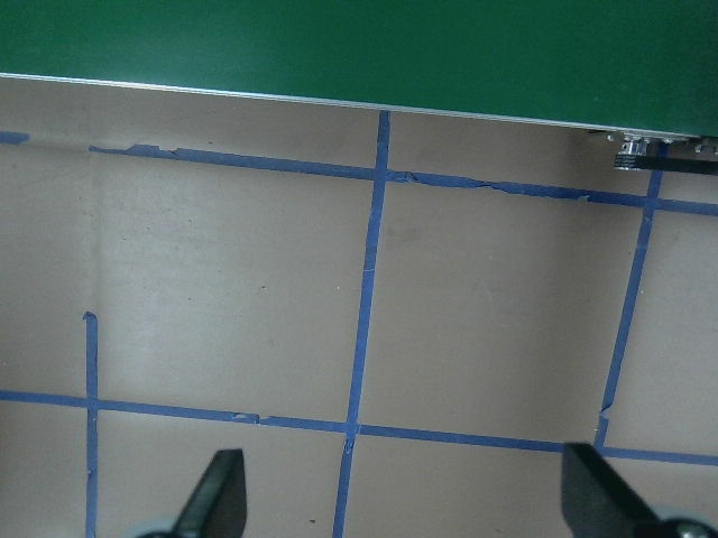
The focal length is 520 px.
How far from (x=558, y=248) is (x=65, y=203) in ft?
1.433

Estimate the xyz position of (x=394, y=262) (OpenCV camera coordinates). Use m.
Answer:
(0.030, -0.006, 0.468)

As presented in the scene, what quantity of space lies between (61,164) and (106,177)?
40 millimetres

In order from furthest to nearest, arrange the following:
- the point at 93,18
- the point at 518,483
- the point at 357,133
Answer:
the point at 518,483
the point at 357,133
the point at 93,18

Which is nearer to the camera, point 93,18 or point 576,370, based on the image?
point 93,18

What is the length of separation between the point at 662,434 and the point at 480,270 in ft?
0.801

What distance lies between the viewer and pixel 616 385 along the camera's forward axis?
0.492 metres

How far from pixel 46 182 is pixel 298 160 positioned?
22.1 cm

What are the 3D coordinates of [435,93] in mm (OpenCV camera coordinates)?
(53, -124, 369)

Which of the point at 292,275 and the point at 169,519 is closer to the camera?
the point at 292,275

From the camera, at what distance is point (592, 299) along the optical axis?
475mm

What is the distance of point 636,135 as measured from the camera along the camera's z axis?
0.391 m

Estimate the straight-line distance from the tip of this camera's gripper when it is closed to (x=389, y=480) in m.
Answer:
0.382

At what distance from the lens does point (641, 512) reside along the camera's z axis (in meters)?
0.110

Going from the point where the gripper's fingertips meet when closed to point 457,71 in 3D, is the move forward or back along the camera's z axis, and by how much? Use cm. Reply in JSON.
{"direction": "forward", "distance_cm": 20.6}

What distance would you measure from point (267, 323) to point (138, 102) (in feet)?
0.721

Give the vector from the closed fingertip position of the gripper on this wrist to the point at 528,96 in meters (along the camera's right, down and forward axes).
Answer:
(0.107, -0.180, 0.209)

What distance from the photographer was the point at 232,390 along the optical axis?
0.493 meters

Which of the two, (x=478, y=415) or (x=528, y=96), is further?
(x=478, y=415)

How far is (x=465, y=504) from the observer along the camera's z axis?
0.517 meters

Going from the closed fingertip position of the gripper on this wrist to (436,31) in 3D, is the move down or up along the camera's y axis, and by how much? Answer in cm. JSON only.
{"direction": "up", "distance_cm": 22.2}

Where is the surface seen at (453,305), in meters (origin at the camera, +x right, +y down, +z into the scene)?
(0.084, 0.033, 0.476)

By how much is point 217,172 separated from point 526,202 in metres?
0.271

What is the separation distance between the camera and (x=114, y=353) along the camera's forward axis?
486 millimetres

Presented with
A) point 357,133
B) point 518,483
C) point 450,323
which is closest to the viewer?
point 357,133

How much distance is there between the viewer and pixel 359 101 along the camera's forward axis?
0.369 m

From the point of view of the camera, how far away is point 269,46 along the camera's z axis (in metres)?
0.364
